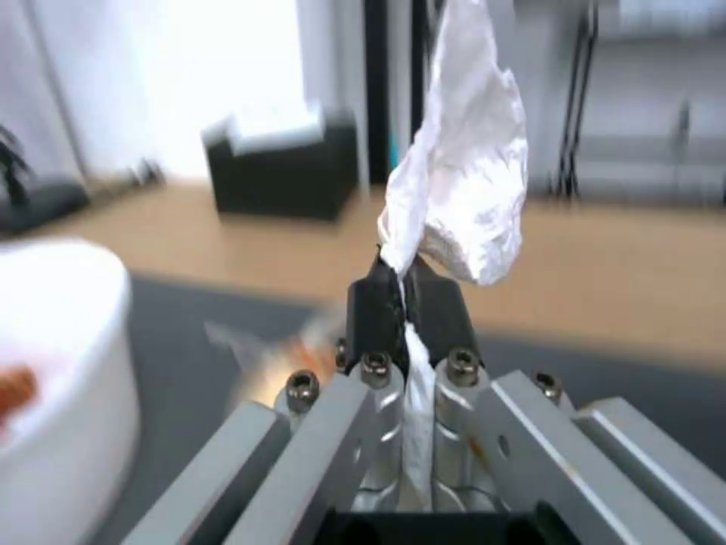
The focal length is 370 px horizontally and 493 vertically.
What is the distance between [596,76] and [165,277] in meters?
2.67

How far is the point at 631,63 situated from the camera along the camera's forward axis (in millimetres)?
2232

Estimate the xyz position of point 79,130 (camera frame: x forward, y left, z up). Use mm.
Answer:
(775, 601, 221)

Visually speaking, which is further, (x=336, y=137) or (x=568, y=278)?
(x=336, y=137)

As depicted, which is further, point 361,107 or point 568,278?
point 361,107

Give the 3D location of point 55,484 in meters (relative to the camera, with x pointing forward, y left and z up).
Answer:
(0.197, 0.165, -0.086)

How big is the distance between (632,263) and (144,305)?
1.928 ft

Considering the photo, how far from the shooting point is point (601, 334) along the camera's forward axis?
35.0 centimetres

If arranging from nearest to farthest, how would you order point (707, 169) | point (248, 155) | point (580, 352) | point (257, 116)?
point (580, 352)
point (248, 155)
point (257, 116)
point (707, 169)

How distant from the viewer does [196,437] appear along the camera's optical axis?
0.30 metres

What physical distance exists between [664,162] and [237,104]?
2.78 metres

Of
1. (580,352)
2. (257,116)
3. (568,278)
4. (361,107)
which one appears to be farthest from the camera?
(361,107)

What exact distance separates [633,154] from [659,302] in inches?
101.15

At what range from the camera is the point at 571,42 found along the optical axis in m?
2.28

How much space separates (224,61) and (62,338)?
0.44 m

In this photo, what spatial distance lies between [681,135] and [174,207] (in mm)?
2893

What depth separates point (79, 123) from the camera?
0.77m

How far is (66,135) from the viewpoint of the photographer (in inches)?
29.71

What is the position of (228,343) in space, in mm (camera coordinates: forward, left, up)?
(382, 141, -57)

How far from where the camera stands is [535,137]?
254.7 centimetres

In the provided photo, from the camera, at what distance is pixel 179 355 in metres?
0.37

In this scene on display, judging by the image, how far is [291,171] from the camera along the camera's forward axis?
1.710 ft

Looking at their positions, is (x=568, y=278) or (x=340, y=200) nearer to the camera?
(x=568, y=278)
